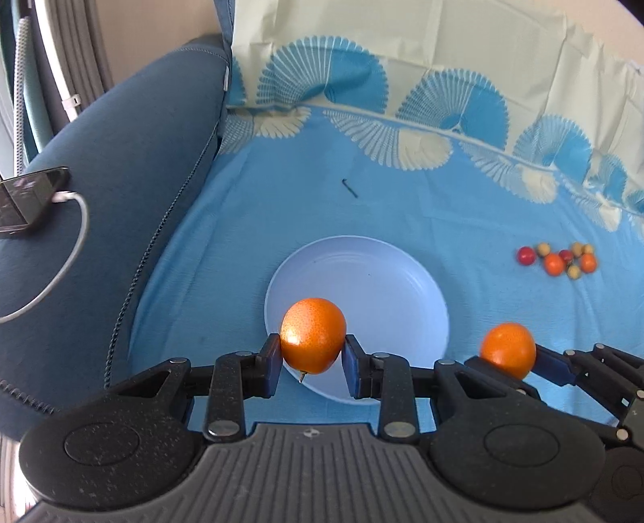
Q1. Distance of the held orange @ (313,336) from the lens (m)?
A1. About 0.129 meters.

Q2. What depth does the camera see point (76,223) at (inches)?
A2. About 7.3 inches.

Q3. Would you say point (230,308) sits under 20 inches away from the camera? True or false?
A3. True.

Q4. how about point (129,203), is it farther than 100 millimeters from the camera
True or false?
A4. True.

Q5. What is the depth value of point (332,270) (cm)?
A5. About 34.2 centimeters.

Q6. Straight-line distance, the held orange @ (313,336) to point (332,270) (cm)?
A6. About 21.6 centimeters.

